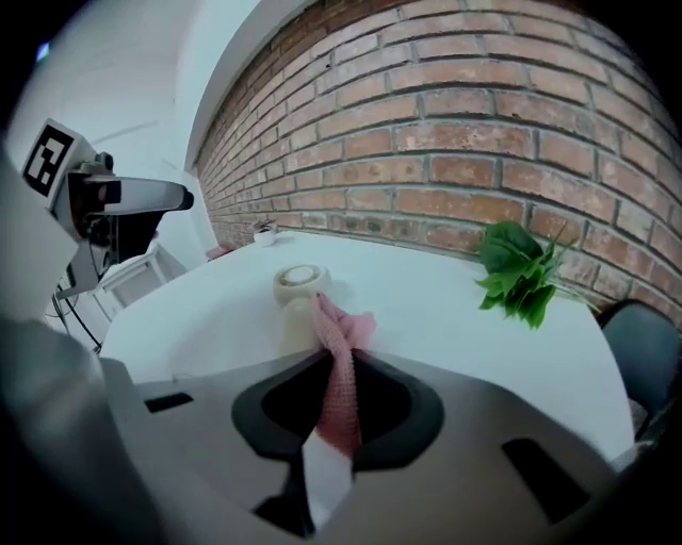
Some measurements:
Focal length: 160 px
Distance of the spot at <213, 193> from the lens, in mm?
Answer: approx. 1045 mm
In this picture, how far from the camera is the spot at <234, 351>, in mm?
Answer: approx. 142 mm
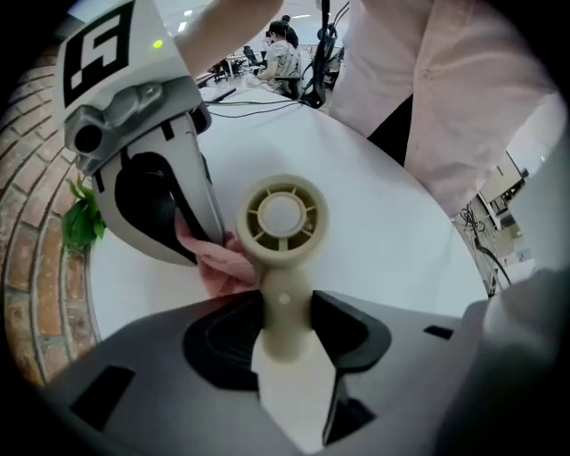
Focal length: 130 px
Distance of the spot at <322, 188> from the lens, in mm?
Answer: approx. 157 mm
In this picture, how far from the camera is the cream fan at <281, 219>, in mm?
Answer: approx. 96 mm
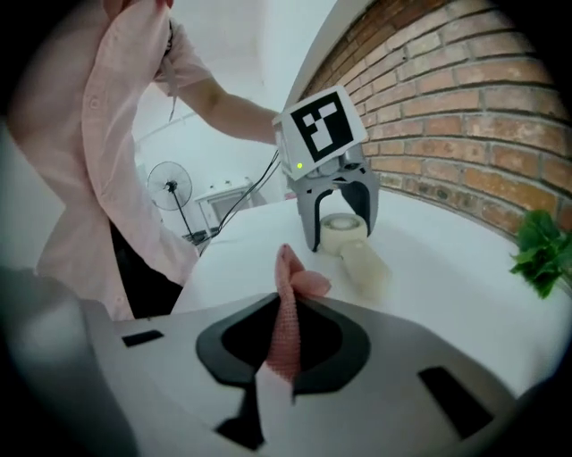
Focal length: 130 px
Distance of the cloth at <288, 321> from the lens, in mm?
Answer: approx. 75 mm
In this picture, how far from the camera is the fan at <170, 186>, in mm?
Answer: approx. 1686 mm
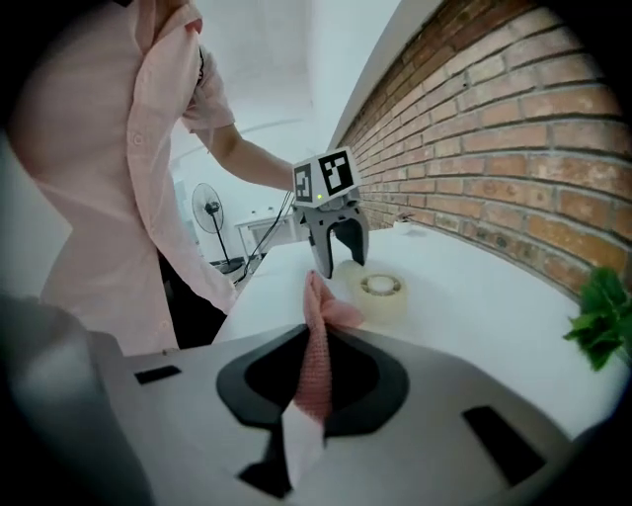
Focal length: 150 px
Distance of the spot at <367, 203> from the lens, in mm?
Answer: approx. 1056 mm
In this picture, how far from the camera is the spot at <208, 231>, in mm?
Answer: approx. 2152 mm
